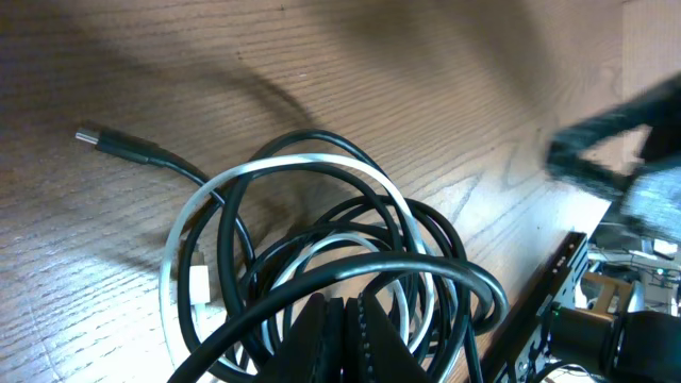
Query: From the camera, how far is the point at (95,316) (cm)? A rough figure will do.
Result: 14 cm
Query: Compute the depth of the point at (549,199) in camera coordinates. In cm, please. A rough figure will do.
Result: 48 cm
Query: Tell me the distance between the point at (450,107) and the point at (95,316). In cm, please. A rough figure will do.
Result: 28 cm
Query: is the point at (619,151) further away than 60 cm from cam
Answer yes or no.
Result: Yes
